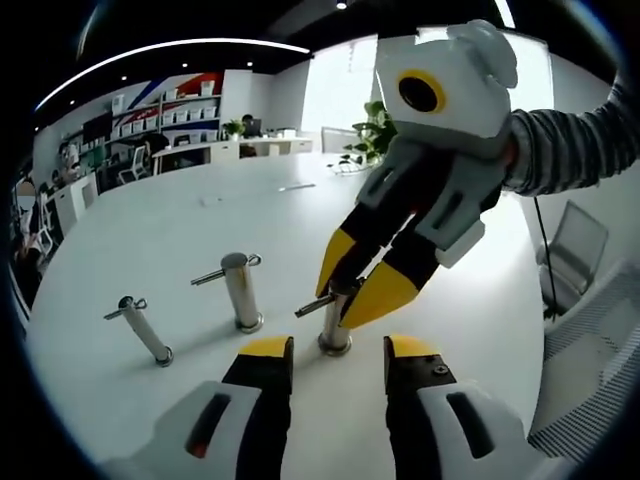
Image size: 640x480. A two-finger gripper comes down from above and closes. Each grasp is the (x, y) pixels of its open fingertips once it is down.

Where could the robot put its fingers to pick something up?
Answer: [[190, 302], [270, 279]]

